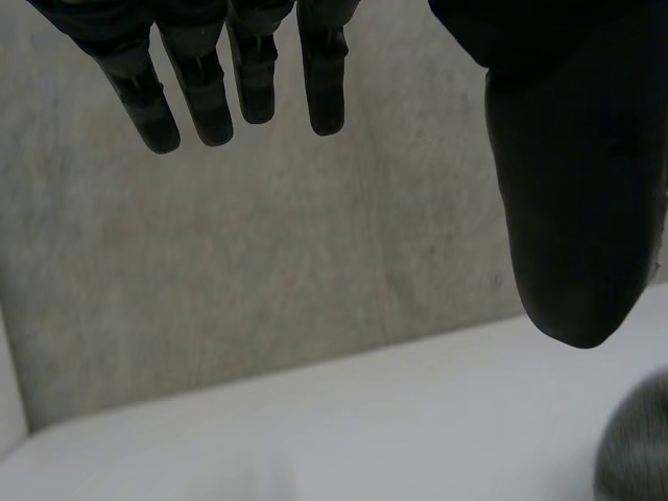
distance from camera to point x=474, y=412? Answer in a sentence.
From the look of it, point x=474, y=412 is 44.0 centimetres from the camera.
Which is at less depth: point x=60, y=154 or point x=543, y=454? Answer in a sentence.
Of point x=543, y=454 and point x=60, y=154, the one nearer the lens is point x=543, y=454.
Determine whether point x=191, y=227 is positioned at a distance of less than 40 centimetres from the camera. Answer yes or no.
no
